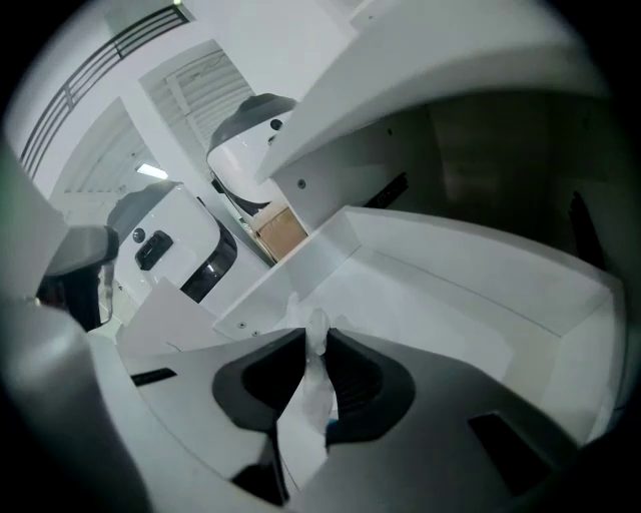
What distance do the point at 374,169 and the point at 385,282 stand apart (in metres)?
0.220

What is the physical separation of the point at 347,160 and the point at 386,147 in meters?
0.116

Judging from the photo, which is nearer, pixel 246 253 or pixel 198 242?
pixel 198 242

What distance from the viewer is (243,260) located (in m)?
0.641

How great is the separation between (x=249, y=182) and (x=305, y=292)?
0.509 metres

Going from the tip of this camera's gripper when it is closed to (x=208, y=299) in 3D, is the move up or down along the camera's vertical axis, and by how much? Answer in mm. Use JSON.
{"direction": "down", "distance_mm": 131}

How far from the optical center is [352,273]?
243mm

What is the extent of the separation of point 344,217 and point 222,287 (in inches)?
22.35

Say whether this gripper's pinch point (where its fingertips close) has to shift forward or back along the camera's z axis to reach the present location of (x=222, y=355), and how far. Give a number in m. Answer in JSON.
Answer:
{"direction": "back", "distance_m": 0.052}

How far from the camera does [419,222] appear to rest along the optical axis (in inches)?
5.29

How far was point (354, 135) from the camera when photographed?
0.229m

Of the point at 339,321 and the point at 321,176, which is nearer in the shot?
the point at 339,321

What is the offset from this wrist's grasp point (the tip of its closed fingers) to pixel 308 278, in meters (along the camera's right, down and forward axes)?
(-0.012, -0.013, 0.140)

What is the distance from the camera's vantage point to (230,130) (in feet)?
1.382

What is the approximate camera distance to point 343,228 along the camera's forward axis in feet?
0.824

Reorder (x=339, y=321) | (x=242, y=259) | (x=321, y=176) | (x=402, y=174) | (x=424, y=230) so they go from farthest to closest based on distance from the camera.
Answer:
(x=242, y=259), (x=402, y=174), (x=321, y=176), (x=339, y=321), (x=424, y=230)

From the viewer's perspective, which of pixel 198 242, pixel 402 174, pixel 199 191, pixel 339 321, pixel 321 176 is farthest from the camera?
pixel 199 191

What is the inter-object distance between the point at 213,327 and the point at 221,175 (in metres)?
0.675

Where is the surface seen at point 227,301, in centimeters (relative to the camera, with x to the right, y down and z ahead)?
(-38.6, 19.8, 55.9)

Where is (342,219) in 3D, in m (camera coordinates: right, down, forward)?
(0.036, -0.056, 0.245)

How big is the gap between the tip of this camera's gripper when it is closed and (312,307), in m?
0.130

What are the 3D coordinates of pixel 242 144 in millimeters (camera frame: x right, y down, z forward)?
(-284, -401, 448)

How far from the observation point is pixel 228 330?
20.2 centimetres

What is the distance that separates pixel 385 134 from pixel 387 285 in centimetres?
30.7

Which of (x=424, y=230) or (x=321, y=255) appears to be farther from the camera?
(x=321, y=255)

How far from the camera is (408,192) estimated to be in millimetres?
332

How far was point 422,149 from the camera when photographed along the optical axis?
322 millimetres
